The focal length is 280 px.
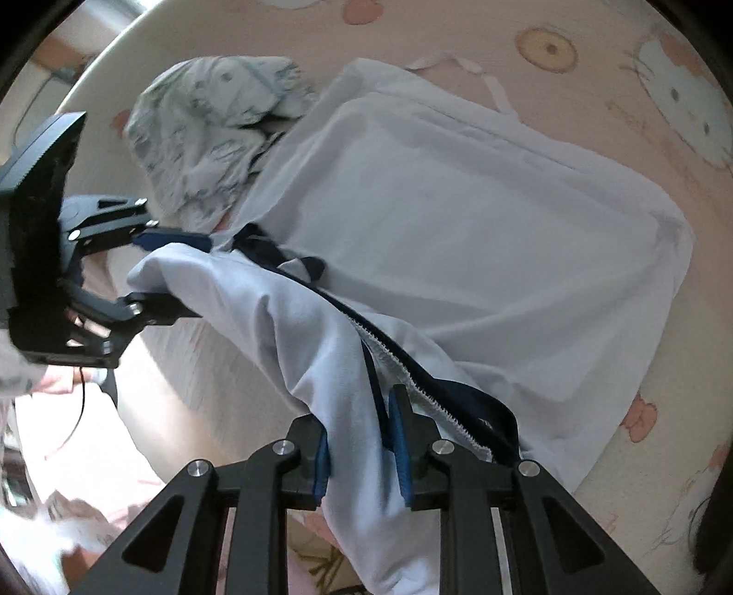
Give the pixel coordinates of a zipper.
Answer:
[412,367]

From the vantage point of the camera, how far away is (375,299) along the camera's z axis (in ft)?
0.653

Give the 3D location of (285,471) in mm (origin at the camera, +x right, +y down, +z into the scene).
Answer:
(-21, 45, 61)

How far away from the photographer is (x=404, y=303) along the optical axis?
19.3 cm

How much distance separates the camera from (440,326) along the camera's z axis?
0.602ft

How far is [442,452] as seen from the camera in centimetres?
6.7

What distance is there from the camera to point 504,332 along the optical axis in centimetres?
17.1

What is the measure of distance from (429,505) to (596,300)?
0.181 metres

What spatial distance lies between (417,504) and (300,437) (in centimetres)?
4.0

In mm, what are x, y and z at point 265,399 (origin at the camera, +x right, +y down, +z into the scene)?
(-85, 85, 217)

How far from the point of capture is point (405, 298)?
19.4 cm

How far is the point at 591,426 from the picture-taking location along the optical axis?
13.4cm

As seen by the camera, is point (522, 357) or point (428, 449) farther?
point (522, 357)

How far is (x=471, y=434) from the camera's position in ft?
0.360

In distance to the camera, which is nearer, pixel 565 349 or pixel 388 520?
pixel 388 520

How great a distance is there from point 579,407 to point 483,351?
0.275ft

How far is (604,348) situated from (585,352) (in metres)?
0.017
